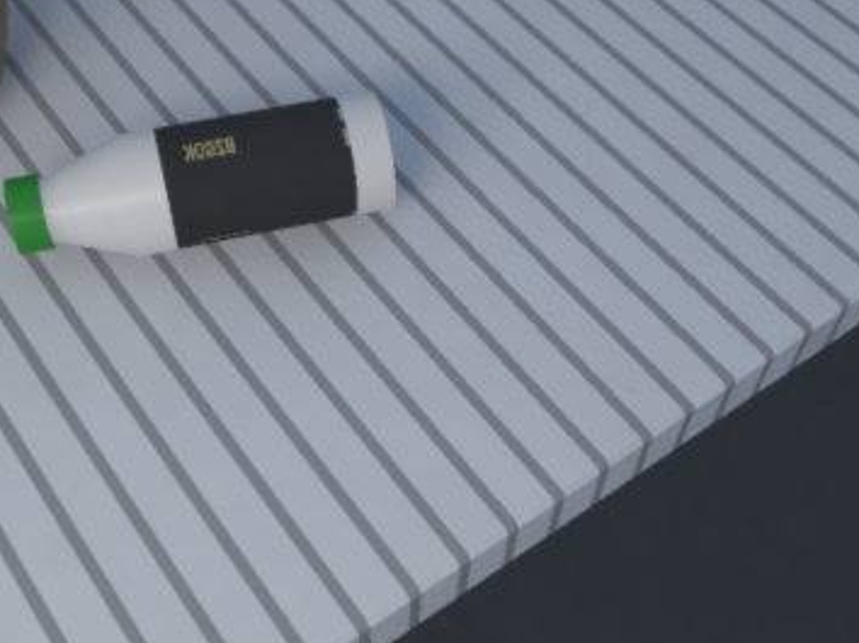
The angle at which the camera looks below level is 54 degrees.
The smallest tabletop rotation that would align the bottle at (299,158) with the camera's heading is 72 degrees.
